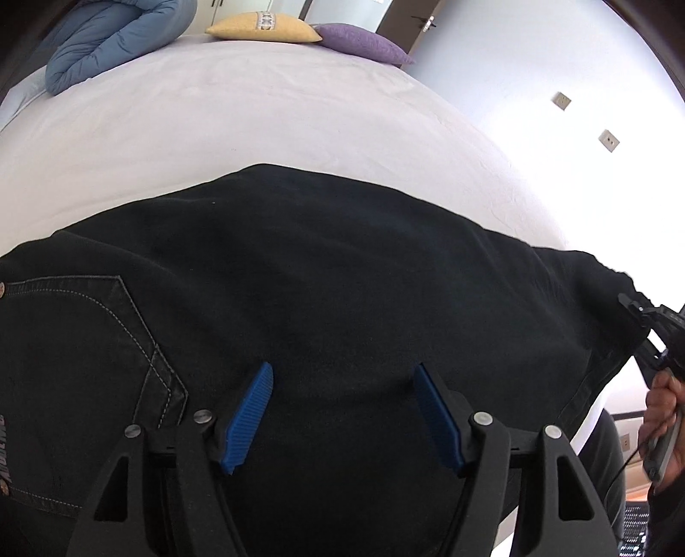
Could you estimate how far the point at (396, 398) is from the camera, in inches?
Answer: 5.0 inches.
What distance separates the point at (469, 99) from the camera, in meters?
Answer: 1.261 meters.
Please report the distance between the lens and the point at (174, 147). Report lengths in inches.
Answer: 6.8 inches.
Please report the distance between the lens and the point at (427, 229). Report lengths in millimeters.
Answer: 197 millimeters.
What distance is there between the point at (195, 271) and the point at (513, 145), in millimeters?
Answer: 1652 millimeters.
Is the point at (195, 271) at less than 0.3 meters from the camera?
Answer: Yes.
